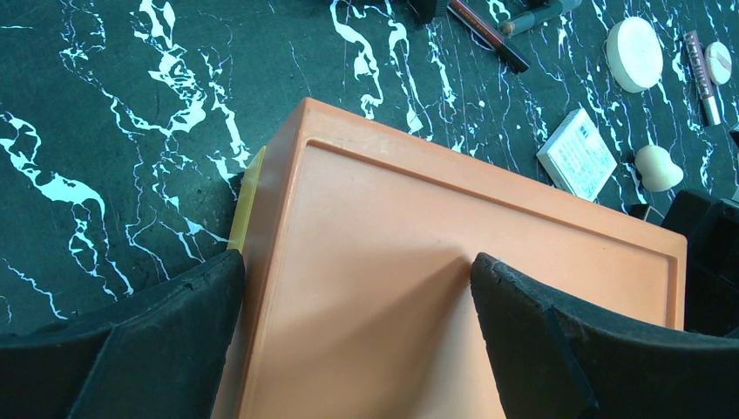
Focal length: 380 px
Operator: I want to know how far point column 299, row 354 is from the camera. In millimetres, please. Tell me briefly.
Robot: Close to 125 millimeters.
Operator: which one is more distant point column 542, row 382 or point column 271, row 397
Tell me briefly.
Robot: Point column 271, row 397 sits farther back.
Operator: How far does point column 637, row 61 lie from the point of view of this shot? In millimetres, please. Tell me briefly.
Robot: 439 millimeters or so.
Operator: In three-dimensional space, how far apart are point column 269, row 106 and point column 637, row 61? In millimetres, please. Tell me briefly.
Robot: Around 439 millimeters, point to point.
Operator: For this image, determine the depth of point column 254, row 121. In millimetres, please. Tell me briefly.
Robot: About 261 millimeters from the camera.
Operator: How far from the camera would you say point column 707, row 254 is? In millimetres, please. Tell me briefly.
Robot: About 240 millimeters.
